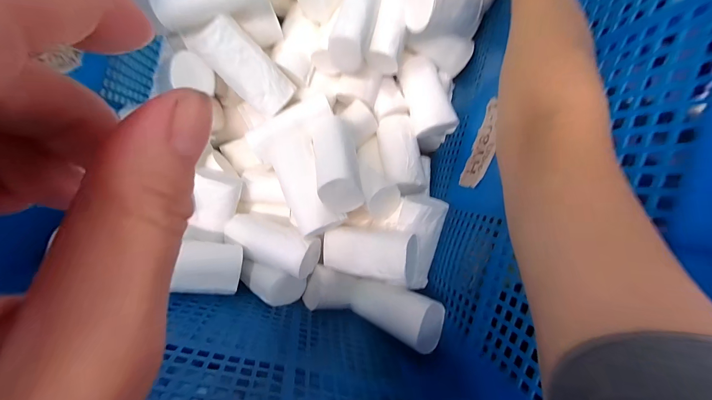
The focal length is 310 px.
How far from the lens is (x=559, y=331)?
174 mm

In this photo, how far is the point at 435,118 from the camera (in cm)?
49.6

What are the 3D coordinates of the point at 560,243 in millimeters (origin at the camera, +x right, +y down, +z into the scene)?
(129, 27, 192)

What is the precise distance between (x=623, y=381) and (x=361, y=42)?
1.309 ft

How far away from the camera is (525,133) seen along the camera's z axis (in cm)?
21.8

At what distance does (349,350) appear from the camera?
0.371 meters

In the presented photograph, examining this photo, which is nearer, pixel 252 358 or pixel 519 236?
pixel 519 236

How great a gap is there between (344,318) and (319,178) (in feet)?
0.668

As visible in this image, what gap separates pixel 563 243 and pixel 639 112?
12.1 centimetres

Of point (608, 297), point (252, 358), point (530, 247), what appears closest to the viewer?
point (608, 297)

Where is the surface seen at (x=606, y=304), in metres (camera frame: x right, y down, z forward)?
(0.140, 0.058, 0.171)

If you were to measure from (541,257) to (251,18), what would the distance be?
0.450 m

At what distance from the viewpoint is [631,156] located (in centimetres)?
21.7

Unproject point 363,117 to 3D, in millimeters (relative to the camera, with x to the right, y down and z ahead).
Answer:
(12, -135, 500)

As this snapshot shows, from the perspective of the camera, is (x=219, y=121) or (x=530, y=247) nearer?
(x=530, y=247)

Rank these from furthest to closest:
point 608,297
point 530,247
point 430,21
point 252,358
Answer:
point 430,21 > point 252,358 > point 530,247 > point 608,297

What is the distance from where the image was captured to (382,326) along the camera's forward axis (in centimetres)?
42.0

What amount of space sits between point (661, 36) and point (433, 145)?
389mm

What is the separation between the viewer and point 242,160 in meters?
0.508

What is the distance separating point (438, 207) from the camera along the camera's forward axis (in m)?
0.419

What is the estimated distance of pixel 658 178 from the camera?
0.198m

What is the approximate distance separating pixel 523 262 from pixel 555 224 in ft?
0.103

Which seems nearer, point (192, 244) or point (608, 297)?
point (608, 297)
